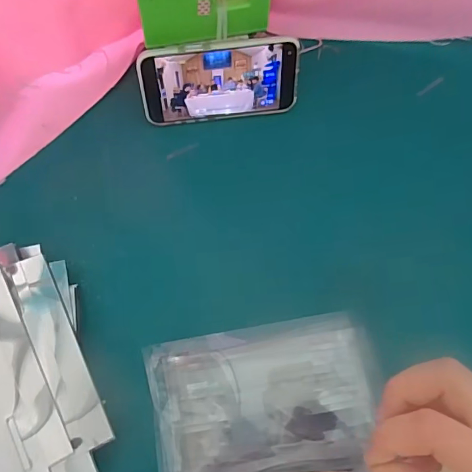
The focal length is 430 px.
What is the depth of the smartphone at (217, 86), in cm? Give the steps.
Edge pixels: (140, 88), (299, 71)
Actual size across the view ≈ 16.4 cm
Size in the image = √((299 - 140)² + (88 - 71)²) = 160 px
Distance = focal length × actual size / size in the image = 430 × 16.4 / 160 = 44.1 cm
